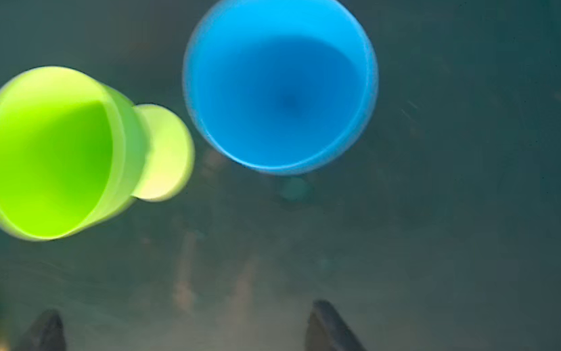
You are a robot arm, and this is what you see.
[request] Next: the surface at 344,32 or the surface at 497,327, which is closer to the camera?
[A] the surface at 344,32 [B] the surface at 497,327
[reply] A
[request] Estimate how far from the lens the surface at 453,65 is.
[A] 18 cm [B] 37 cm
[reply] B
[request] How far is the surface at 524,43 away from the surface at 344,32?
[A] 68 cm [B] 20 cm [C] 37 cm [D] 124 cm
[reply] B
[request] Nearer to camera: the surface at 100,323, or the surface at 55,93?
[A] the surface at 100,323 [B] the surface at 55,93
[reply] B
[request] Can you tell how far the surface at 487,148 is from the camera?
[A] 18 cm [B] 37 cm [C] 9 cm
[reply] B
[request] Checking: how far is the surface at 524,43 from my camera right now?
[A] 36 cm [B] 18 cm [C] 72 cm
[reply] A
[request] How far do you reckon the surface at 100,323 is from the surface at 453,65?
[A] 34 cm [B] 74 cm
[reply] A
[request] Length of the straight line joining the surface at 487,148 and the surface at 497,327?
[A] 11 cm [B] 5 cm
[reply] A
